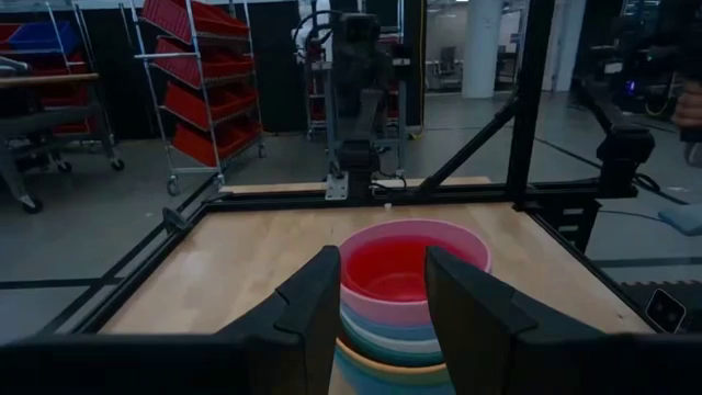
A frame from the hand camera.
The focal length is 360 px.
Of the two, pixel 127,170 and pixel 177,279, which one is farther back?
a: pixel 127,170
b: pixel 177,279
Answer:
a
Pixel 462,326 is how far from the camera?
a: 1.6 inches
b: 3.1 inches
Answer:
b
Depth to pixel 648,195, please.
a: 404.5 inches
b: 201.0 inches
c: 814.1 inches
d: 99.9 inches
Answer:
d
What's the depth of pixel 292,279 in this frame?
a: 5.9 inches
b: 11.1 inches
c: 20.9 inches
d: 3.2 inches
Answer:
d
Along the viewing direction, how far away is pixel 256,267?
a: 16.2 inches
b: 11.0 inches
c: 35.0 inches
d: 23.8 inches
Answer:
d
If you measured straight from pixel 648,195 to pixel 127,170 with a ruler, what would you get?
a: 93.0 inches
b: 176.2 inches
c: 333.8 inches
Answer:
b
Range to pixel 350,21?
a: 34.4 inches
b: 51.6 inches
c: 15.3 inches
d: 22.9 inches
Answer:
d
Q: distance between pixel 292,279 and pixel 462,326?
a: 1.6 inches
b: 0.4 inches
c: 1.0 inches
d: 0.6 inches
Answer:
a
